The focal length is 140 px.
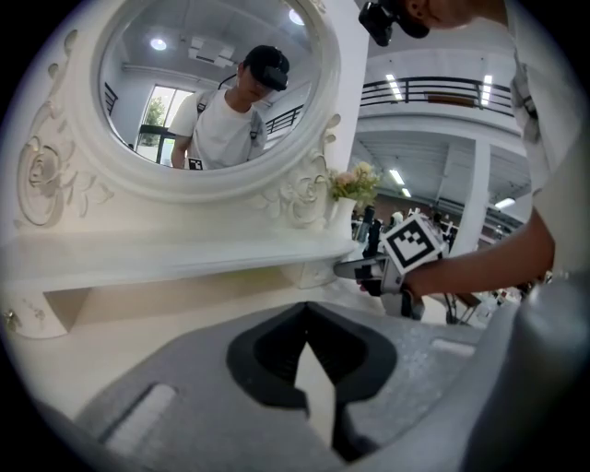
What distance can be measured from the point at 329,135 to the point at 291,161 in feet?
0.500

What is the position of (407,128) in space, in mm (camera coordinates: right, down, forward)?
(1803, -1760, 1633)

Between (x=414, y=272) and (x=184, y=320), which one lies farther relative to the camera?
(x=414, y=272)

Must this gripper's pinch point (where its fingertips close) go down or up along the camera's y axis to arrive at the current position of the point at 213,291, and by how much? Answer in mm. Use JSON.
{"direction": "down", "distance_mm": 54}

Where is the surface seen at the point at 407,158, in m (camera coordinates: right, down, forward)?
(2.884, -2.042, 2.926)

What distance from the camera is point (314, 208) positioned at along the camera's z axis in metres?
0.402

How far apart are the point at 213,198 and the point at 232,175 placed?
0.175 ft

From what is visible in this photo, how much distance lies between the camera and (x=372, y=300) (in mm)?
312

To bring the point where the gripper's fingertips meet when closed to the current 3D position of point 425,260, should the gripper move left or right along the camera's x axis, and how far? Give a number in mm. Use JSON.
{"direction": "right", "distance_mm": 180}

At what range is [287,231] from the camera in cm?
35.2

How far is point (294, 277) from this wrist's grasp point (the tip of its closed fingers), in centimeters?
20.4

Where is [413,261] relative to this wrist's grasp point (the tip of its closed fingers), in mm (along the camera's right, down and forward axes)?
(165, -11, 66)

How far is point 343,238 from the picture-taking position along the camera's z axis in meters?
0.443

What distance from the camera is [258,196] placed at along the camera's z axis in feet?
0.918

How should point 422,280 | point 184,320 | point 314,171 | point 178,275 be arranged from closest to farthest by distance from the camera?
point 178,275 → point 184,320 → point 422,280 → point 314,171

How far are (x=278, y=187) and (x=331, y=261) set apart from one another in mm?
207

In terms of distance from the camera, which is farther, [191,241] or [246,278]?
[246,278]

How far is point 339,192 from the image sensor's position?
0.432m

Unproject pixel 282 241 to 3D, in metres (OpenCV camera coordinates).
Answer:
(-0.035, 0.017, 0.281)

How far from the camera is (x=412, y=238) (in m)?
0.184

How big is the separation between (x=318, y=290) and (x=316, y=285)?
0.014 metres

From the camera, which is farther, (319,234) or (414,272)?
(319,234)

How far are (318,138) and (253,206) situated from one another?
240mm

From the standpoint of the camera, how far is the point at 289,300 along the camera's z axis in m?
0.264

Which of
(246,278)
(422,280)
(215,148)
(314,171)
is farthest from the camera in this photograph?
(314,171)

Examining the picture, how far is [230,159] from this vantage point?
234 millimetres

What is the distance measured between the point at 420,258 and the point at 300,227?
293 mm
